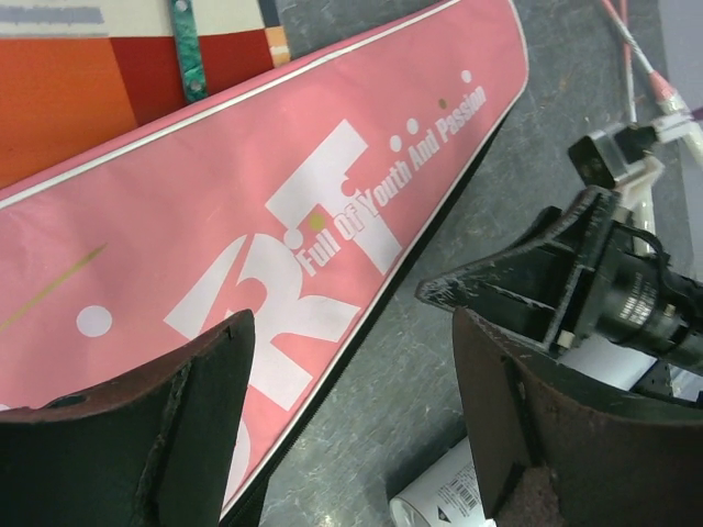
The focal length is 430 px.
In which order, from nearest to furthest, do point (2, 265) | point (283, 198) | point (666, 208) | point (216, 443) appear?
point (216, 443), point (2, 265), point (283, 198), point (666, 208)

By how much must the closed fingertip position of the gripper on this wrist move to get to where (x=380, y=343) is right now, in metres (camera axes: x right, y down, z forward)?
(0.020, 0.043, 0.191)

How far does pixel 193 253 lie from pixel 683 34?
28.49 inches

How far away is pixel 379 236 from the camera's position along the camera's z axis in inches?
12.28

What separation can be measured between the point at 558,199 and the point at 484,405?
0.416m

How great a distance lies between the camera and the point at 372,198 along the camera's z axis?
1.001 feet

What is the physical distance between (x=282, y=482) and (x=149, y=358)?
5.24 inches

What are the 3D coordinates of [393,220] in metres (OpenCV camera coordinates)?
(0.026, -0.033, 0.318)

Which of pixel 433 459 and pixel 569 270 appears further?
pixel 433 459

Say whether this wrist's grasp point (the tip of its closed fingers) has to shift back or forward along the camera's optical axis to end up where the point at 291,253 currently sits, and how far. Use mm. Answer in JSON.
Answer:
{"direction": "forward", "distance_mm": 126}

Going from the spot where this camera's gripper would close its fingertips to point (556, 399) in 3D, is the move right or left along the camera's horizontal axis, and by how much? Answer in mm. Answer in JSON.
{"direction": "right", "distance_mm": 37}

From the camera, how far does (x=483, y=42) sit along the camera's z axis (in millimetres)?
368

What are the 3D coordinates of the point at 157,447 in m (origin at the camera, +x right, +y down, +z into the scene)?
(-0.037, 0.034, 0.079)

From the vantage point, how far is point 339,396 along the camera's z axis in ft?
1.054

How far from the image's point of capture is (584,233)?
25.1 centimetres

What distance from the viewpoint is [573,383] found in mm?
85

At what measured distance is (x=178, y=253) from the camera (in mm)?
239

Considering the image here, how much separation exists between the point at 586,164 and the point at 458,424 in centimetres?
24.2

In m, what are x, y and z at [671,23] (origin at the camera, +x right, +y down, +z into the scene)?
(0.441, -0.340, 0.600)

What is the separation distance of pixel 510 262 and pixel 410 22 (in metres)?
0.201

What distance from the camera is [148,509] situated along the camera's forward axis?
77 mm

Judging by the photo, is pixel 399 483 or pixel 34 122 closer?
pixel 34 122

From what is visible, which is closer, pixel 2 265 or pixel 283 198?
pixel 2 265

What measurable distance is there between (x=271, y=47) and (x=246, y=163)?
0.278 feet

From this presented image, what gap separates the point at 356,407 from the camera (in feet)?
1.078

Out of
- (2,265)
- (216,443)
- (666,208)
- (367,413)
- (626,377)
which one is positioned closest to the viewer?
(216,443)

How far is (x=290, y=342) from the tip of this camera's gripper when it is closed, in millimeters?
139
